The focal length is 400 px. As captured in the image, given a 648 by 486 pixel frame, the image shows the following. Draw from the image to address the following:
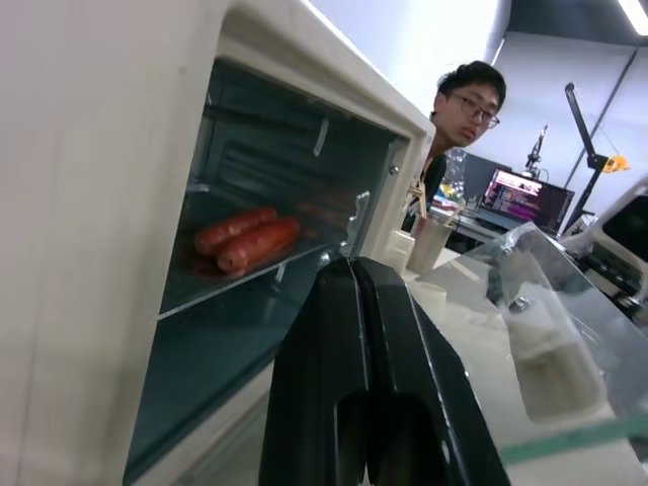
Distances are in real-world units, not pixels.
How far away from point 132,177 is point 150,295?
0.030 metres

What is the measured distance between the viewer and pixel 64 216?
9.0 centimetres

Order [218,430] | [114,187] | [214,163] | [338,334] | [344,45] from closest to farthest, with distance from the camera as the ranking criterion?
1. [338,334]
2. [114,187]
3. [344,45]
4. [218,430]
5. [214,163]

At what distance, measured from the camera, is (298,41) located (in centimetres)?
11.3

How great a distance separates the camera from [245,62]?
105 mm

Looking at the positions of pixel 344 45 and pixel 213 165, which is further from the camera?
pixel 213 165

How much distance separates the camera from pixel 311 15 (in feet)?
0.372

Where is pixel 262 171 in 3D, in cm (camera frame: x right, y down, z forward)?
(-6.4, -7.7, 41.7)

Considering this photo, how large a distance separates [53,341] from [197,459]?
121 mm

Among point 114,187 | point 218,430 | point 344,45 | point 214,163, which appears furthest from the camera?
point 214,163

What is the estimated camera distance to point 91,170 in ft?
0.286

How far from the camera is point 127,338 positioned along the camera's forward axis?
0.331 ft

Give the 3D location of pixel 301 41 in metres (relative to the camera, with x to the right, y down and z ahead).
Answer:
(-0.007, -0.059, 0.115)

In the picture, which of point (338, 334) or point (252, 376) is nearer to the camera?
point (338, 334)

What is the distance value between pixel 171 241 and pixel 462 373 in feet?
0.247

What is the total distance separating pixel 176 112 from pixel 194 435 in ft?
0.528

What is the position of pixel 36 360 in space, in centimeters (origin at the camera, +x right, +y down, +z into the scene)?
(-7.3, 3.0, 10.0)

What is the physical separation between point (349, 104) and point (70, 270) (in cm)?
13.5

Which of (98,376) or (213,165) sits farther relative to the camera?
(213,165)

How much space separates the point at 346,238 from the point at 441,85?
0.943 m

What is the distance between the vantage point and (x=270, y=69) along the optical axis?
0.120 metres

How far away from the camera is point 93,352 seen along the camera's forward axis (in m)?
0.100

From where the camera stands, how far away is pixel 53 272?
0.094 metres
